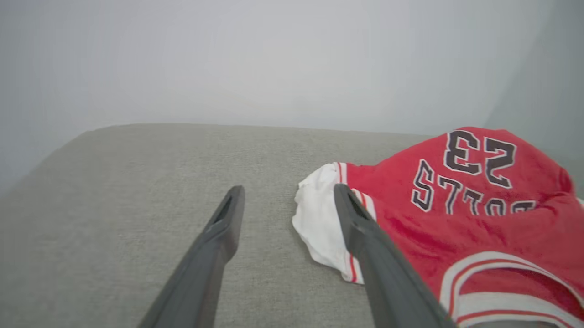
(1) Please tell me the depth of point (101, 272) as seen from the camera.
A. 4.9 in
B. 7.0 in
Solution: B
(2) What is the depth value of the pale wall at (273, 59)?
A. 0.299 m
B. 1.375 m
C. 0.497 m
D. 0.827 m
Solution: C
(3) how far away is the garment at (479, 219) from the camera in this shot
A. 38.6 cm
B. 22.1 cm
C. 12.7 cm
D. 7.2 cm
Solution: B
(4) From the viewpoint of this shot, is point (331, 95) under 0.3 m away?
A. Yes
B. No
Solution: B
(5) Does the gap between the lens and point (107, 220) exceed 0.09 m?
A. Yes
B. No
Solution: A
